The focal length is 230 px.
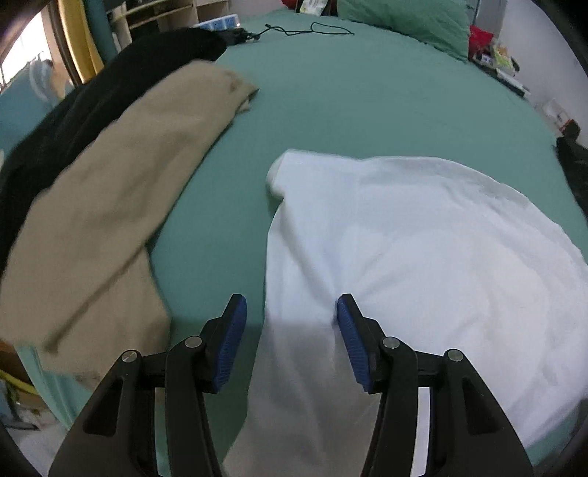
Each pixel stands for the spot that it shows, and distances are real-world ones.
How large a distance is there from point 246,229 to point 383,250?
0.081 m

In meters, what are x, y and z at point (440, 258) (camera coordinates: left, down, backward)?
(-0.092, 0.011, -0.118)

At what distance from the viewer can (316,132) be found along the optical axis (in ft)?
0.579

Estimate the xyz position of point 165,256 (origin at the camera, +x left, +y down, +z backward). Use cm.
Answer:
(7.7, 0.9, -12.4)

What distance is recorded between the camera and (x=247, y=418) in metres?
0.089

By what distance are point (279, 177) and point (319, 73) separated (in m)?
0.217

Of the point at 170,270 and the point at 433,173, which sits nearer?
the point at 170,270

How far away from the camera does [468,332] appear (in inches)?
3.72

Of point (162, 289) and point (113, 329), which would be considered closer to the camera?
point (113, 329)

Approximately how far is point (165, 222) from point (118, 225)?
0.037m

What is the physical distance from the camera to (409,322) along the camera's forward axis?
103mm

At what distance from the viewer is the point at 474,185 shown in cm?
14.3

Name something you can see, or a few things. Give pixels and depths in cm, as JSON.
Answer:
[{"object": "bed", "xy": [349, 102], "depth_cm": 20.3}, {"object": "beige garment", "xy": [121, 176], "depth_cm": 10.2}, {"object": "soft white garment", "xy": [404, 239], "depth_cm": 12.5}]

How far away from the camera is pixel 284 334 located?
0.107 m

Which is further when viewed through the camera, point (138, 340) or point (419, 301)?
point (419, 301)

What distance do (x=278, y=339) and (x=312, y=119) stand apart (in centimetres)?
18.0

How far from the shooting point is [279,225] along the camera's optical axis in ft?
0.424

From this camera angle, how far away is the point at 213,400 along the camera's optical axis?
0.093 meters
